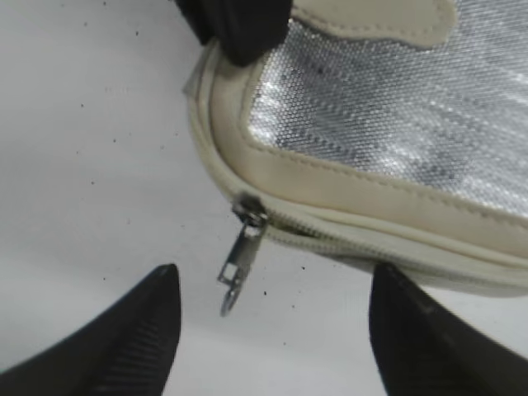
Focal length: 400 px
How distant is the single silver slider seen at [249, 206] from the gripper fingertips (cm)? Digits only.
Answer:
2.6
